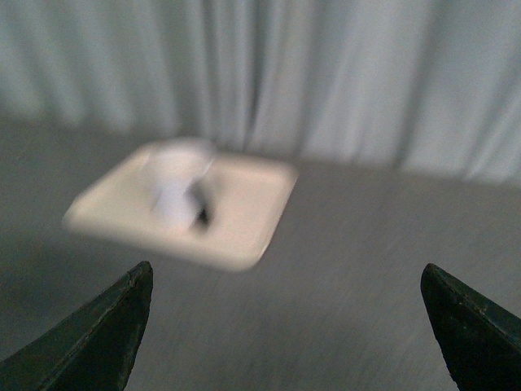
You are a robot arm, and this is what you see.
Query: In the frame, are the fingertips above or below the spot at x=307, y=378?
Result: Above.
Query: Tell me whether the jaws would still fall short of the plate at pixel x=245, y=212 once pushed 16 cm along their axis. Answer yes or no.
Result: Yes.
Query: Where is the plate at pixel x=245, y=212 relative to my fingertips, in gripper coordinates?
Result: Left by 2.9 cm, down by 15.2 cm, forward by 27.5 cm.
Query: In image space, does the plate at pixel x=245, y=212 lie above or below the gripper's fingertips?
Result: Above.
